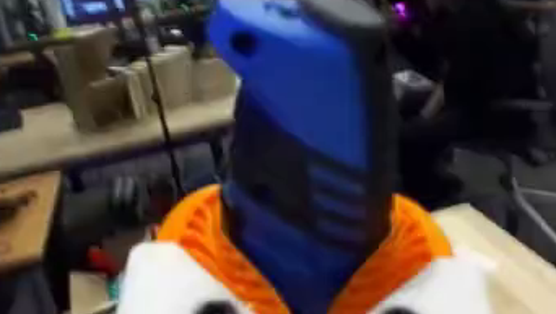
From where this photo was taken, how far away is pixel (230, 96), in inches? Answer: 101.0 inches
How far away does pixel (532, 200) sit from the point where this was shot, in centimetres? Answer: 279.2 centimetres
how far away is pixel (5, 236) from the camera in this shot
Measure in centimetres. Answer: 141.3 centimetres
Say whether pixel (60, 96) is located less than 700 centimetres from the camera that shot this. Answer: yes
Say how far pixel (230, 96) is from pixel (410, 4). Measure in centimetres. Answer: 191.6 centimetres
